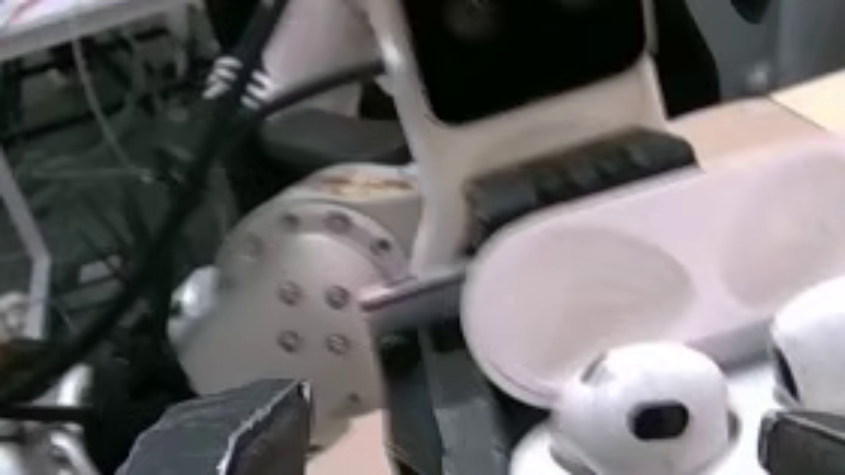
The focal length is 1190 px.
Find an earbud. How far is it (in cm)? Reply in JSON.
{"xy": [642, 419], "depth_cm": 12.7}
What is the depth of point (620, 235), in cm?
15.1
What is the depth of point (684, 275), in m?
0.148
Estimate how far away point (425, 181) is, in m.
0.198
